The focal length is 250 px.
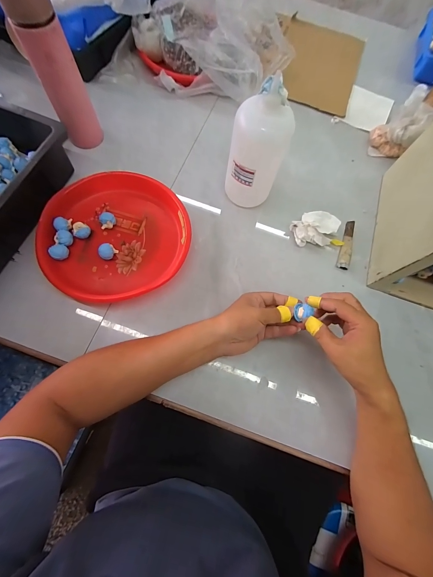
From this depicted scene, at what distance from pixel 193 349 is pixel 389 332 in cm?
36.1

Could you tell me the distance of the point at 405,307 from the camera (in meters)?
0.458

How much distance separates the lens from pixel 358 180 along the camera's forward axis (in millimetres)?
556

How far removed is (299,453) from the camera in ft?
1.258

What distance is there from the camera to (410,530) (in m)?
0.303

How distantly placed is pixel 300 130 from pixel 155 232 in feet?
1.428

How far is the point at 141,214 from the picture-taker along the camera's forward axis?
486mm

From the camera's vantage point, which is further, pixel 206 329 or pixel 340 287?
pixel 340 287

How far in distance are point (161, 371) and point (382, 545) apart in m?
0.352

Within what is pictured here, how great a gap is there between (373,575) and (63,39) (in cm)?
85.4

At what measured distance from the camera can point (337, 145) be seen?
58.5 centimetres

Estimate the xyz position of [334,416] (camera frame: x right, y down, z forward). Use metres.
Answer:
(0.192, 0.208, 0.404)

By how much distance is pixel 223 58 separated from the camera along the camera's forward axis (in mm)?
543

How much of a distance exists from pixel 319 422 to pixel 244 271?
0.281 metres

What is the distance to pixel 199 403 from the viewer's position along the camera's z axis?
0.393 metres

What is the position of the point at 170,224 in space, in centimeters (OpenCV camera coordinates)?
(-8.8, -12.3, 47.6)

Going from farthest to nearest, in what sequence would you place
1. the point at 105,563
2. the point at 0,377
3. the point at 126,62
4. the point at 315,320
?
the point at 0,377, the point at 126,62, the point at 315,320, the point at 105,563

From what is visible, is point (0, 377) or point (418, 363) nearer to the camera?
point (418, 363)

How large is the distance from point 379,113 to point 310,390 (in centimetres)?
67.5

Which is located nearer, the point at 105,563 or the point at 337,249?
the point at 105,563

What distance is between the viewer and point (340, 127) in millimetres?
600

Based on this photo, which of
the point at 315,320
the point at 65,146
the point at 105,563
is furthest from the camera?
the point at 65,146

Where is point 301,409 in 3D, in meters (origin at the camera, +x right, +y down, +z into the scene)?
(0.137, 0.196, 0.405)
